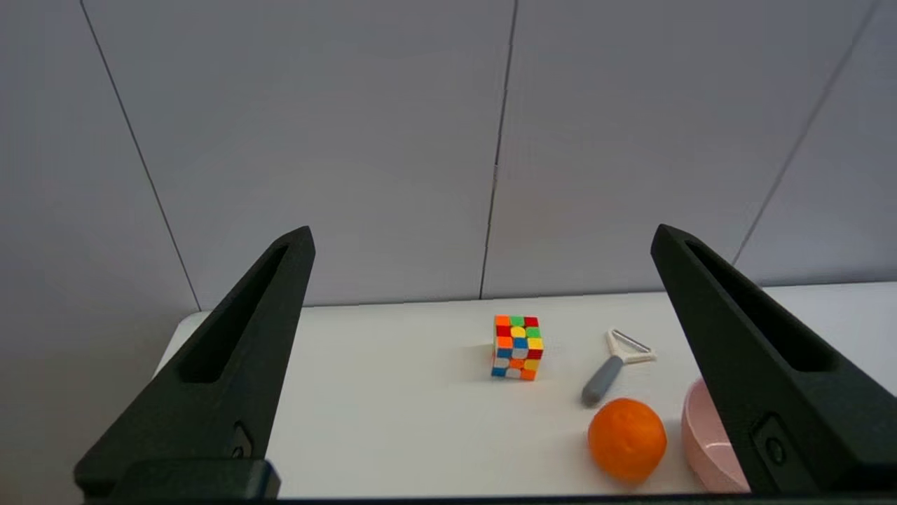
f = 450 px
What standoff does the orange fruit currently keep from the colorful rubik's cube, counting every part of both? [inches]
4.0 inches
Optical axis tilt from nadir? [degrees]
54°
